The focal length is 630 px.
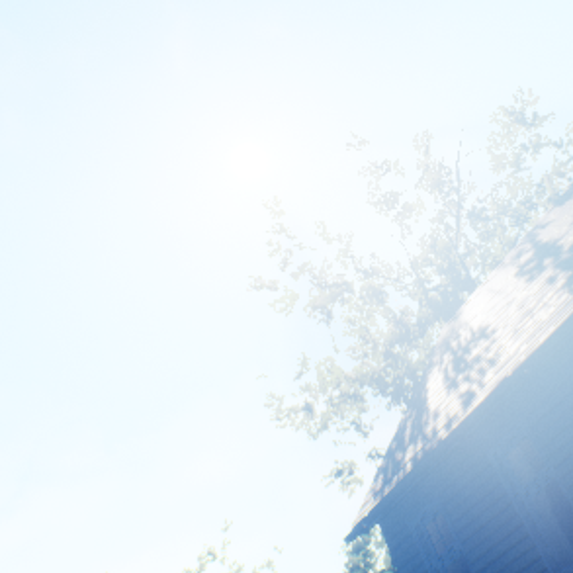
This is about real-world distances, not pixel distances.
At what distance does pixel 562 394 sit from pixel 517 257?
644 cm

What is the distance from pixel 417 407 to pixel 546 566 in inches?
210

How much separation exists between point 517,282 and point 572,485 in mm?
5159

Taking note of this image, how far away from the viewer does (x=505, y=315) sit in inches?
485

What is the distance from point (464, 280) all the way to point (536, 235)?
12.8m

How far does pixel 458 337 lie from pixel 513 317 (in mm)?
3803

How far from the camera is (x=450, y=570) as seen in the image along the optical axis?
38.3ft

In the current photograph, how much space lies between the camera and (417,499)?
39.2ft

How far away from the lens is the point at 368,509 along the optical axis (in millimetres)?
12793

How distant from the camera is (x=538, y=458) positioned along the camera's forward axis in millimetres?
10081

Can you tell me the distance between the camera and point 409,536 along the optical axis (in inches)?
478

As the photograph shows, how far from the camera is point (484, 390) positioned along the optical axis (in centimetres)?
1048

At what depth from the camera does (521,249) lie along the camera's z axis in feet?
49.7

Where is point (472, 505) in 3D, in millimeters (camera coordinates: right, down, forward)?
(3199, 3648, 10806)

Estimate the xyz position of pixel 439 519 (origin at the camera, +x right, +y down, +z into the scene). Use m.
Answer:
(2.90, 4.23, 11.99)

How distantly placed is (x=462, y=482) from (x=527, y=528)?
4.68ft

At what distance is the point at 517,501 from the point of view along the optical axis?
1003cm

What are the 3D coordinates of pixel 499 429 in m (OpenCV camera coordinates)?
(3.54, 2.33, 10.27)
